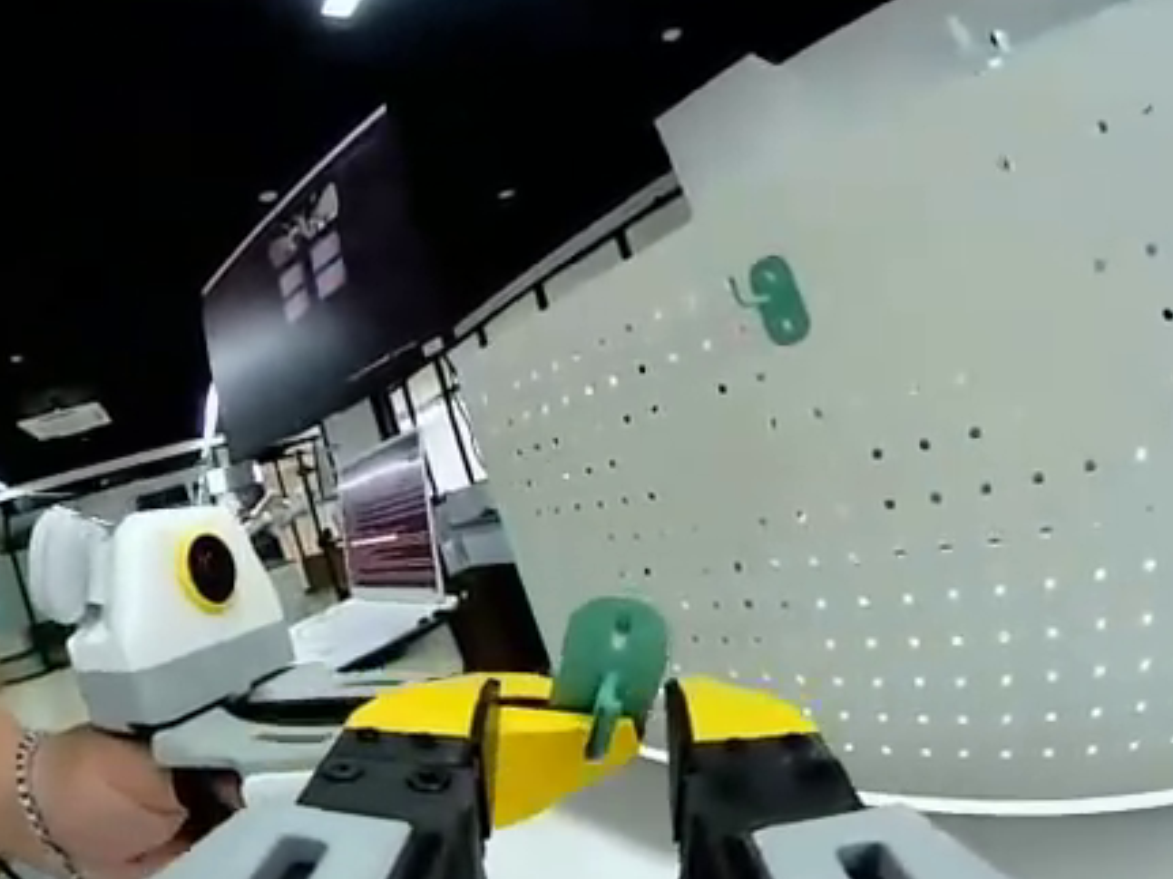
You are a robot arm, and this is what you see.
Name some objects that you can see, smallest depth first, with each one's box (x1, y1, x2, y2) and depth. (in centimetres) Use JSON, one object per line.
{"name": "black television screen", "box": [204, 112, 446, 460], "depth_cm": 75.4}
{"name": "laptop", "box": [291, 430, 452, 669], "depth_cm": 83.9}

